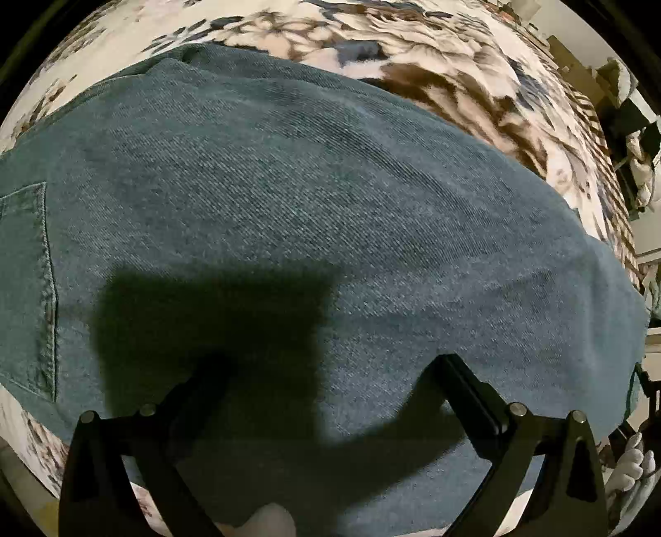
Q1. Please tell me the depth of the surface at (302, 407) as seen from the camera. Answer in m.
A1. Roughly 0.087 m from the viewpoint.

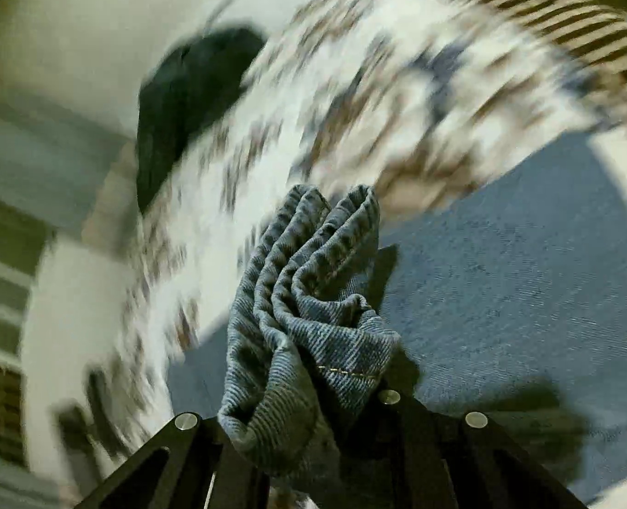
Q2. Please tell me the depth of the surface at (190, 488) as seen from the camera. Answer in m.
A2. Roughly 0.044 m from the viewpoint.

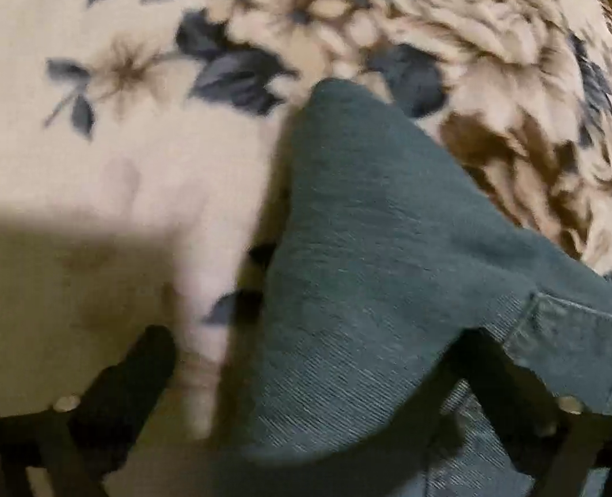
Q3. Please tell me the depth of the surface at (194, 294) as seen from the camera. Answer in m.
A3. Roughly 0.107 m from the viewpoint.

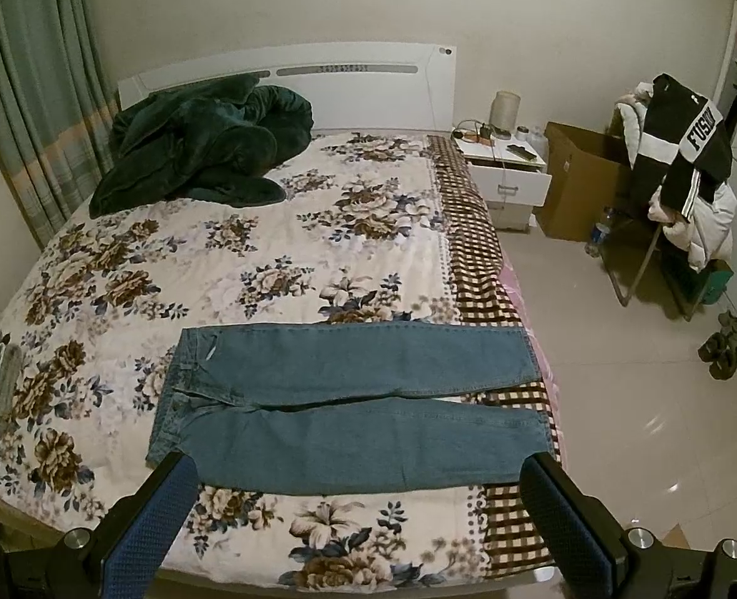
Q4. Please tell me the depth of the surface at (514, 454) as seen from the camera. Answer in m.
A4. Roughly 0.690 m from the viewpoint.

